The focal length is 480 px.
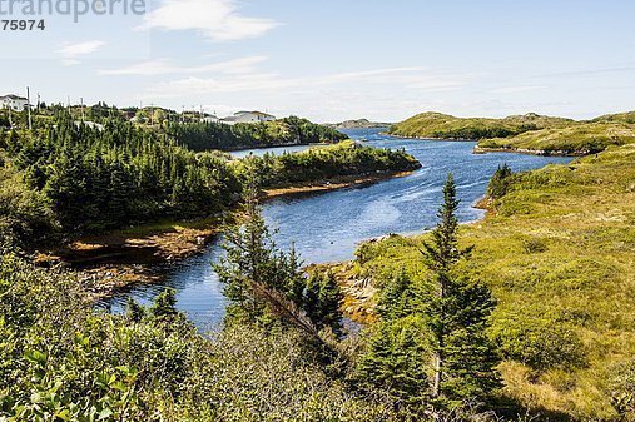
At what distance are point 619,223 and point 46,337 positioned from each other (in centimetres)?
7388

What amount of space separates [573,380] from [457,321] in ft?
35.7

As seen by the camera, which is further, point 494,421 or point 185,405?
point 494,421

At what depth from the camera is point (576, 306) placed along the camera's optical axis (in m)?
41.6

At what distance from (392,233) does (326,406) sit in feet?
210

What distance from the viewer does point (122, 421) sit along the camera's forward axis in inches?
279

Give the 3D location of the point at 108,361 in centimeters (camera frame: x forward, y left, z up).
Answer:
(1470, 630, -454)

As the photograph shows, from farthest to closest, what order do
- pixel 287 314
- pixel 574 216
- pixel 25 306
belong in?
pixel 574 216 → pixel 287 314 → pixel 25 306

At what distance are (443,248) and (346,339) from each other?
1291 centimetres

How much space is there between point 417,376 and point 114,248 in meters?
58.4

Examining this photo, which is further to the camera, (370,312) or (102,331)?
(370,312)

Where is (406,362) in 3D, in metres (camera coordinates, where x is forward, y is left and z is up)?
(28.70, -5.39, -9.17)

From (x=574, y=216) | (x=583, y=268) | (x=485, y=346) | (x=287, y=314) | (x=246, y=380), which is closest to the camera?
(x=246, y=380)

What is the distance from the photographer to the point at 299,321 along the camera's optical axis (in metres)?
36.5

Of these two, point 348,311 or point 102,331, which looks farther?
point 348,311

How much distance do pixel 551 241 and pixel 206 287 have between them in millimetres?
45219

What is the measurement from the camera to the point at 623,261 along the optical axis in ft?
168

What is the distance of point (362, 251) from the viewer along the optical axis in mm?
66428

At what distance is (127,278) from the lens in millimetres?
61477

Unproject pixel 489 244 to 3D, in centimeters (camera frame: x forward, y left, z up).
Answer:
(6337, -2301, -456)

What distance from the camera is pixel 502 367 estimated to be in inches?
1364

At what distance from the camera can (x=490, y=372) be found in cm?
2765

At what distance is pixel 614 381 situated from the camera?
29.6m
